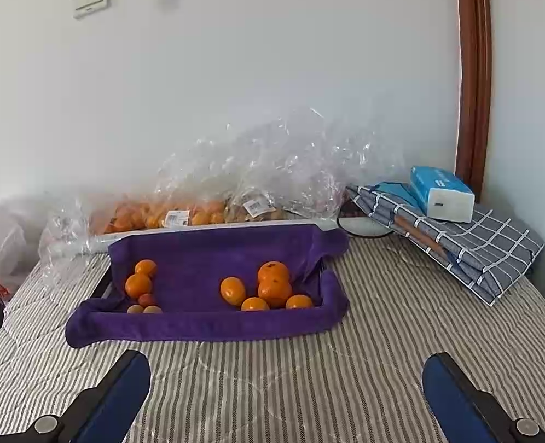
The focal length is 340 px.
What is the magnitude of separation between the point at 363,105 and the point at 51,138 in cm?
69.6

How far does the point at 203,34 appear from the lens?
58.5 centimetres

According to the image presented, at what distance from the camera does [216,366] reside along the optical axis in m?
0.347

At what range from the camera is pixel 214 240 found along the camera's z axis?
1.822 ft

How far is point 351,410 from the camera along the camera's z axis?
0.282 m

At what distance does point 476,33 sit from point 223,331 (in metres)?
0.759

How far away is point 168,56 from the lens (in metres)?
0.598

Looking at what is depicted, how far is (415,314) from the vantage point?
390mm

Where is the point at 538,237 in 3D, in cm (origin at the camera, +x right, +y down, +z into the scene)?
(48.9, 1.4, 48.0)

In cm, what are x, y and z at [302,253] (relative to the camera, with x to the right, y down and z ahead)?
(4.6, 4.9, 51.8)

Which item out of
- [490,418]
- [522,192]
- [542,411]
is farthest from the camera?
[522,192]

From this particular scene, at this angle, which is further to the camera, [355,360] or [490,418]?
[355,360]

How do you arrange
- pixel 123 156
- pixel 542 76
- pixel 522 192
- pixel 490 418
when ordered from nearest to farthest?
pixel 490 418
pixel 542 76
pixel 522 192
pixel 123 156

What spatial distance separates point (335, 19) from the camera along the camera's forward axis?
58.2 centimetres

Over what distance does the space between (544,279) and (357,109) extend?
0.506 meters

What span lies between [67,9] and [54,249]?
0.518 m

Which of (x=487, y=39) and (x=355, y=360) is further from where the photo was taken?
(x=487, y=39)

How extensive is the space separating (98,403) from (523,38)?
29.72 inches

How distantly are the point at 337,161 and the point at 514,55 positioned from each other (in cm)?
44.4

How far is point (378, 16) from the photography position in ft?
1.895

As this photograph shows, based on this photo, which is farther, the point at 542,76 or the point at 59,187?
the point at 59,187

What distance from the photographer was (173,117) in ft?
2.135

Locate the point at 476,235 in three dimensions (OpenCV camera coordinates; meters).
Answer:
(0.347, 0.016, 0.501)
